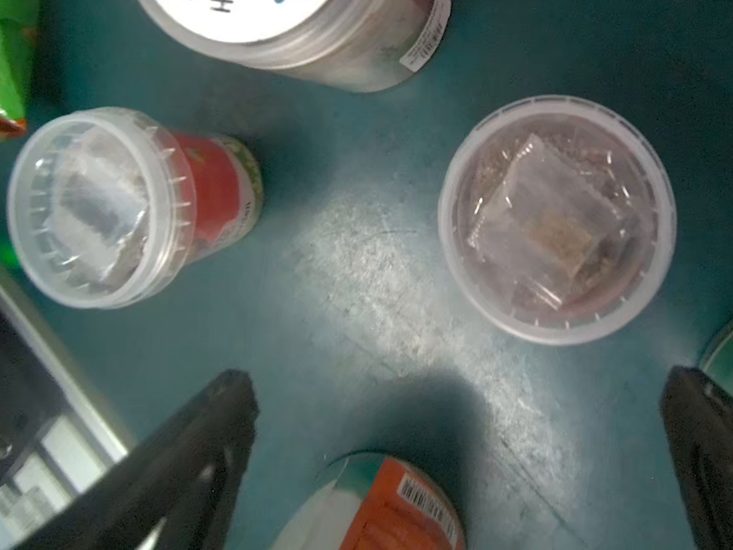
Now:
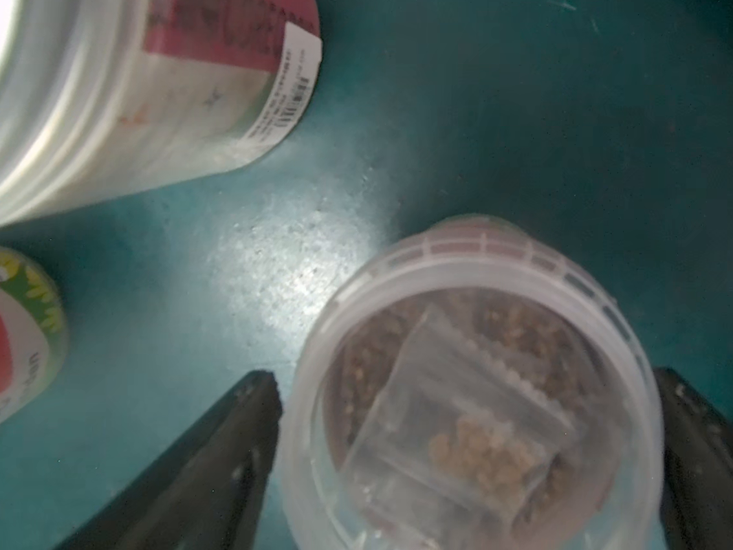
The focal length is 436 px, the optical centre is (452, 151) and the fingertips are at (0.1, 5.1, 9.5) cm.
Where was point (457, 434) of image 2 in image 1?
[543, 218]
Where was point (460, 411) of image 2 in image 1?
[546, 202]
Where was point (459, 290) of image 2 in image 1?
[553, 118]
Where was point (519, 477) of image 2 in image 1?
[581, 247]
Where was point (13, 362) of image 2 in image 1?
[239, 203]
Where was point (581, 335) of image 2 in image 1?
[622, 156]
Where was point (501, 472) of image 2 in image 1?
[570, 243]
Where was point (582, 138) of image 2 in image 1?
[636, 77]
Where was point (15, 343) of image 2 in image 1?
[241, 191]
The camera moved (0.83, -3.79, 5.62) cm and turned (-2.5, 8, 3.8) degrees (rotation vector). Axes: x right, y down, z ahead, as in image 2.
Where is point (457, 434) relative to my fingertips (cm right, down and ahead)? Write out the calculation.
Match in image 1: (543, 218)
Lens distortion: small
With the camera's turn undone = (543, 218) rotated by (2.5, -8, -3.8) degrees = (484, 193)
Parallax in y = 193 - 434 = -241 px
Pixels from centre = 193 - 151 = 42 px
Depth = (focal length * move down - pixels from centre * move ahead) / parallax = (436 * (-3.79) - 42 * 5.62) / (-241) = (-1652.44 - 236.04) / (-241) = -1888.48 / (-241) = 7.8 cm
Right of the camera ~ 0.1 cm
Down from the camera ~ 4.8 cm
From the fingertips = (right, down, depth) - fingertips = (0.1, 4.8, 7.8) - (0.1, 5.1, 9.5) = (0.0, -0.3, -1.7) cm
Between the fingers? maybe
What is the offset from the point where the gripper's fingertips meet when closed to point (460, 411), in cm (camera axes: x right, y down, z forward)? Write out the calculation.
Match in image 1: (546, 202)
Lens distortion: small
With the camera's turn undone = (546, 202) rotated by (2.5, -8, -3.8) degrees = (486, 178)
Parallax in y = 178 - 411 = -233 px
Pixels from centre = 178 - 151 = 27 px
Depth = (focal length * move down - pixels from centre * move ahead) / parallax = (436 * (-3.79) - 27 * 5.62) / (-233) = (-1652.44 - 151.74) / (-233) = -1804.18 / (-233) = 7.7 cm
Right of the camera ~ 0.1 cm
Down from the camera ~ 4.3 cm
From the fingertips = (right, down, depth) - fingertips = (0.1, 4.3, 7.7) - (0.1, 5.1, 9.5) = (0.0, -0.8, -1.8) cm
Between the fingers? maybe
